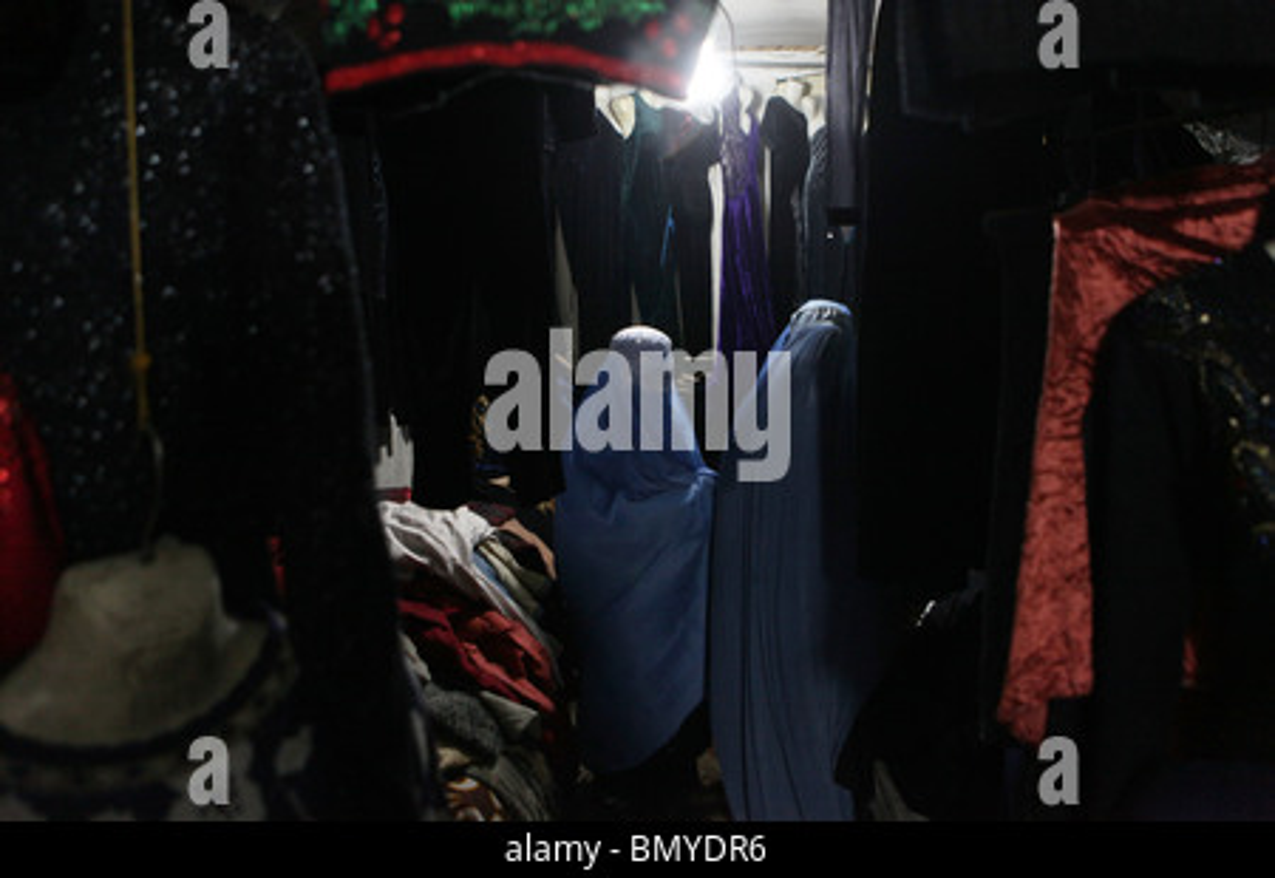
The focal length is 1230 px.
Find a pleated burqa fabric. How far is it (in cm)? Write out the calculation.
Location: (794, 590)
Edges: (777, 817), (811, 301)
Apparent size = √((811 - 777)² + (817 - 301)²) = 517 px
Actual size ≈ 117.2 cm
Depth = focal length × actual size / apparent size = 1230 × 117.2 / 517 = 278.8 cm
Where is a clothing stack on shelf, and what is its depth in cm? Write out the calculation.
Location: (485, 658)
Edges: (449, 511), (525, 819)
Apparent size = √((525 - 449)² + (819 - 511)²) = 317 px
Actual size ≈ 72.9 cm
Depth = focal length × actual size / apparent size = 1230 × 72.9 / 317 = 282.9 cm
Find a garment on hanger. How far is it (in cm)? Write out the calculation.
Location: (1012, 423)
Edges: (990, 734), (1029, 208)
Apparent size = √((1029 - 990)² + (734 - 208)²) = 527 px
Actual size ≈ 82.8 cm
Depth = focal length × actual size / apparent size = 1230 × 82.8 / 527 = 193.3 cm
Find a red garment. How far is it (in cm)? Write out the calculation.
Location: (480, 644)
Edges: (403, 596), (553, 692)
Apparent size = √((553 - 403)² + (692 - 596)²) = 178 px
Actual size ≈ 41.1 cm
Depth = focal length × actual size / apparent size = 1230 × 41.1 / 178 = 284.0 cm
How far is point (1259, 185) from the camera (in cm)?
191.3
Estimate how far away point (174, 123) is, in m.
1.620
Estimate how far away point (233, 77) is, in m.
1.617
